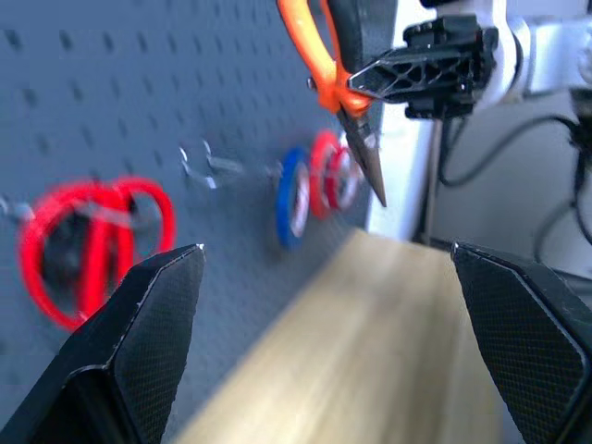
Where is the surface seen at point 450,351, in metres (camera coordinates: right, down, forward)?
(0.201, 0.166, 0.470)

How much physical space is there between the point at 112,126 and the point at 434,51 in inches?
7.62

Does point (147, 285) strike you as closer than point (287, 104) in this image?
Yes

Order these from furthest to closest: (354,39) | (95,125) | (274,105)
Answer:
(274,105) → (95,125) → (354,39)

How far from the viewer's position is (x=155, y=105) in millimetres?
249

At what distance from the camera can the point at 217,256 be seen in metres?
0.356

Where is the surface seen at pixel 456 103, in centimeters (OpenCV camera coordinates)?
(9.7, -7.2, 21.7)

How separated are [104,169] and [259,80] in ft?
0.591

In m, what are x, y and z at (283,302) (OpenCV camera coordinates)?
(-0.018, 0.121, 0.555)

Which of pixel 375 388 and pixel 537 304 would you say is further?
pixel 375 388

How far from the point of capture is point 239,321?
451 mm

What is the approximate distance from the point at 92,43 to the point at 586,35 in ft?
1.031

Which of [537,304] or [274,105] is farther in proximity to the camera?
[274,105]

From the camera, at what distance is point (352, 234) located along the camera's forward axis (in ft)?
2.385

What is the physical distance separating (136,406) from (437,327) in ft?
1.680

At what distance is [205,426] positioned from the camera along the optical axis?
1.196ft

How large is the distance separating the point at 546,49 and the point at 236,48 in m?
0.235

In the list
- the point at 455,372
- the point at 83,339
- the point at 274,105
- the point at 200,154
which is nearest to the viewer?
the point at 83,339

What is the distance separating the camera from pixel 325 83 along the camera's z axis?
202 millimetres

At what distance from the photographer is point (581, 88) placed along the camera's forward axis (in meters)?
0.261

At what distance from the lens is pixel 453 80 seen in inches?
8.04

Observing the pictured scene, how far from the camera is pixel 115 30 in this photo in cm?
21.1

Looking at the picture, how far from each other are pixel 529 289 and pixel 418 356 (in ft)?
1.414
